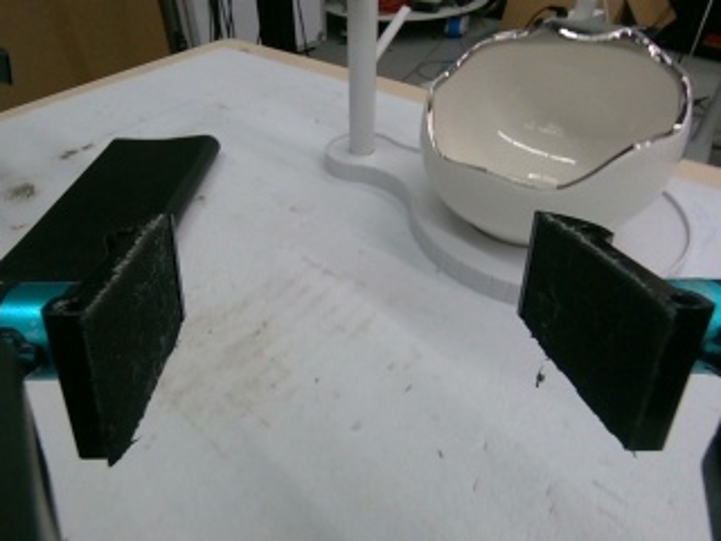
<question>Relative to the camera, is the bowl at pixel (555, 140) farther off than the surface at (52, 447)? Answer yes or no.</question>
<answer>yes</answer>
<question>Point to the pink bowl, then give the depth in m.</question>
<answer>pink bowl not visible</answer>
